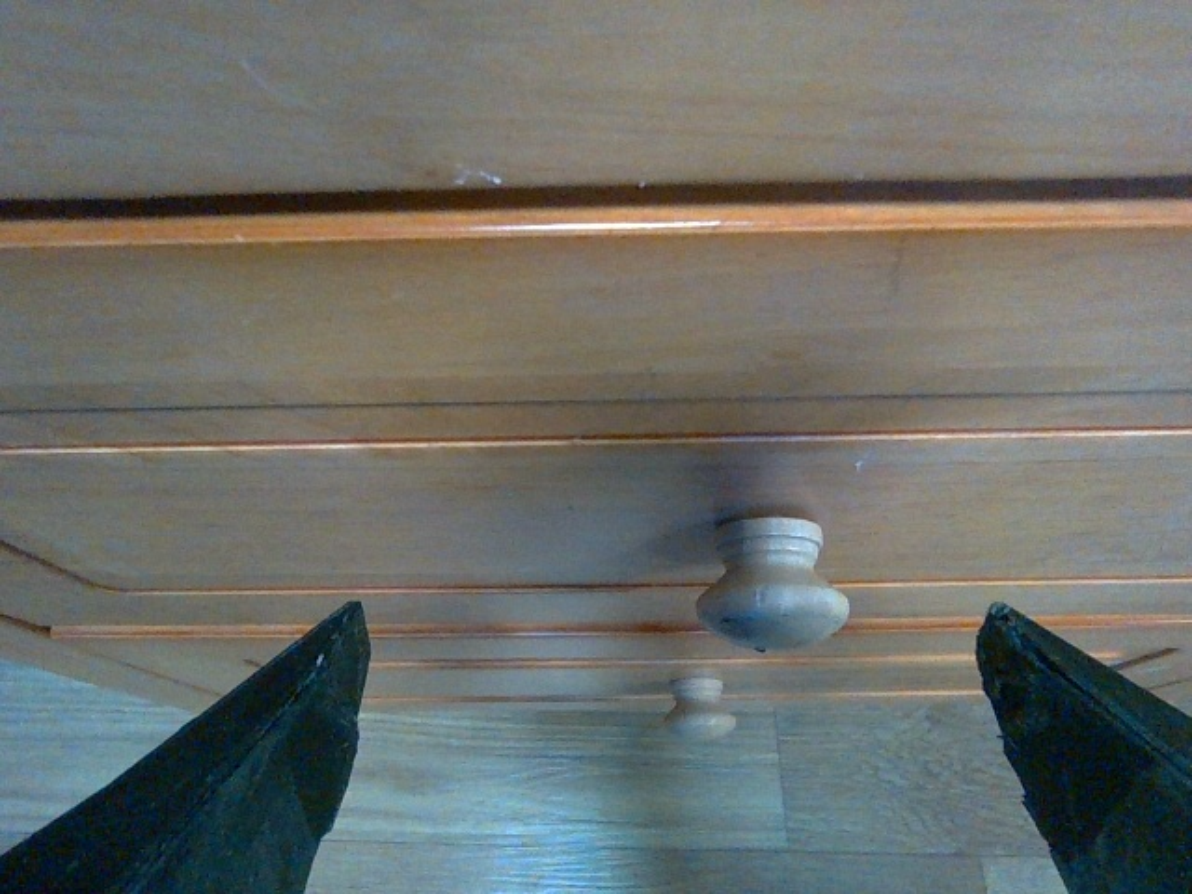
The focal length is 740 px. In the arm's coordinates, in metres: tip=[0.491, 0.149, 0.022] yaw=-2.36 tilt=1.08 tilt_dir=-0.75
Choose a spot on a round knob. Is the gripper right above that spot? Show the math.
Round knob: pixel (773, 587)
Spot straight below the gripper: (647, 836)
Gap right in the picture ≈ 0.017 m
Gap up in the picture ≈ 0.006 m
Picture right, in the arm's axes = (cos(yaw), sin(yaw)) = (cos(-2.36), sin(-2.36)) = (-0.710, -0.704)
Picture up, in the arm's axes = (-sin(yaw), cos(yaw)) = (0.704, -0.710)
Move = gap right · picture right + gap up · picture up = 0.017 · (-0.710, -0.704) + 0.006 · (0.704, -0.710) = (-0.008, -0.016) m
New position = tip + move = (0.491, 0.149) + (-0.008, -0.016) = (0.483, 0.133) m
Length of the move = √((-0.008)² + (-0.016)²) = 0.018 m
Lined up (within 0.02 m)? 0.018 < 0.02, so yes
